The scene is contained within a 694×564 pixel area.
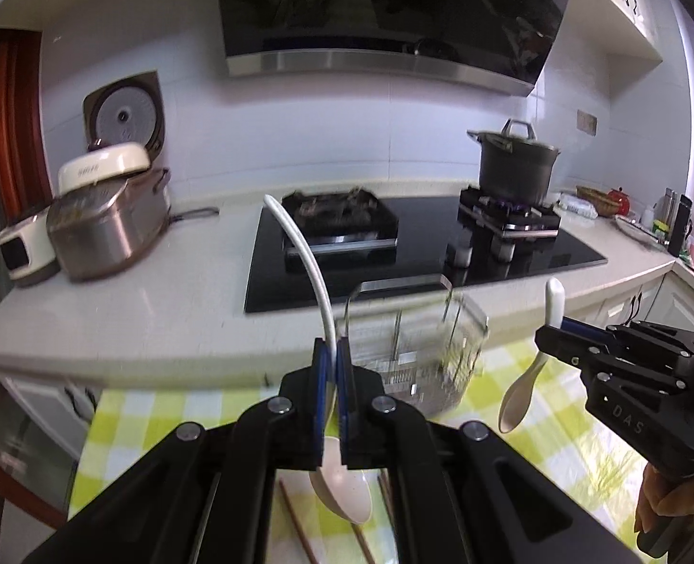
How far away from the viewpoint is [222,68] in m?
0.584

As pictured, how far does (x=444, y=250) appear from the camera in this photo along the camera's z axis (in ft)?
1.730

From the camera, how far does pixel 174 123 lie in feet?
2.073

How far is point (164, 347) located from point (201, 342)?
0.053 meters

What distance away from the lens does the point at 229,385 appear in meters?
0.376

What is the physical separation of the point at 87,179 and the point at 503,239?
0.791 metres

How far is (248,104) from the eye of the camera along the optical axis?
661 mm

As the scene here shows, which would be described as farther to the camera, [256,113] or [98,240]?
[256,113]

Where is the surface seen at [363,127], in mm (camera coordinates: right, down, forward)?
(52, -442, 762)

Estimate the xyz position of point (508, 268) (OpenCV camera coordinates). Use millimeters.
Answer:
(292, -23, 475)

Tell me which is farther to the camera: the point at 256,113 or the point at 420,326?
the point at 256,113

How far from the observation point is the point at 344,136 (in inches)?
30.21

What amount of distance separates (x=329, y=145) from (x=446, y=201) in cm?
37.0

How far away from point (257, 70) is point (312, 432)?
77.0cm

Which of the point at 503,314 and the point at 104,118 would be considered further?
the point at 104,118

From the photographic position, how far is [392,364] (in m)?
0.244

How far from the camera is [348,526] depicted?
0.229 m

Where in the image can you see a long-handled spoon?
(316, 276)
